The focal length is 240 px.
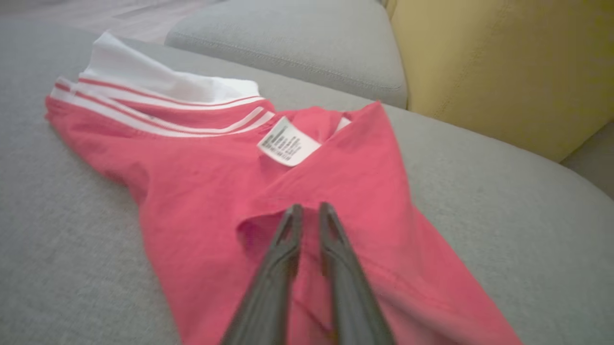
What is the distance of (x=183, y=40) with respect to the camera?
47.6 centimetres

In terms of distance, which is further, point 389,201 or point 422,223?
point 422,223

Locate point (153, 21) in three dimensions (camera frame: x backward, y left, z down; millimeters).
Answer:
(-1387, 934, -1038)

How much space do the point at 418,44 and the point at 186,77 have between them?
619mm

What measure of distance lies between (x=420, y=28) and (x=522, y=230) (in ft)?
2.090

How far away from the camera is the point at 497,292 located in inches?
5.97

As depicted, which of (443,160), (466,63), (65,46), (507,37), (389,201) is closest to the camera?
(389,201)

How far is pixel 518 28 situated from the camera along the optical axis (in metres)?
0.323

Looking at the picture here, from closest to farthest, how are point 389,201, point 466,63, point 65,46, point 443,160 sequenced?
point 389,201 < point 443,160 < point 65,46 < point 466,63

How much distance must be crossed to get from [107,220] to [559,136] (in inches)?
25.57

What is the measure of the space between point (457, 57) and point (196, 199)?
0.482 metres

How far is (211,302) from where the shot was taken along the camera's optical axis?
0.338ft

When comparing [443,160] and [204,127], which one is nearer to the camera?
[204,127]

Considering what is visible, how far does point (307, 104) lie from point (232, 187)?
0.544 ft

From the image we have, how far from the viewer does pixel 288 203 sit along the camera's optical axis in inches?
4.52

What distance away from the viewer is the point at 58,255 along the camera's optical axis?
118 mm

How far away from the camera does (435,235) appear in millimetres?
153

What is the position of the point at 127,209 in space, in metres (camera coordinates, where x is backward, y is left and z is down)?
(-0.140, 0.108, 0.011)

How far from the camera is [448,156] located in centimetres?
25.2

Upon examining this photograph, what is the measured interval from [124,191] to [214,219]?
0.239 feet

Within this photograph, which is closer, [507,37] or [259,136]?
[259,136]

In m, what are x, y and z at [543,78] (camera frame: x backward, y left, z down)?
(-0.352, -0.370, -0.178)

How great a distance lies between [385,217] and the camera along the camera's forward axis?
113 mm
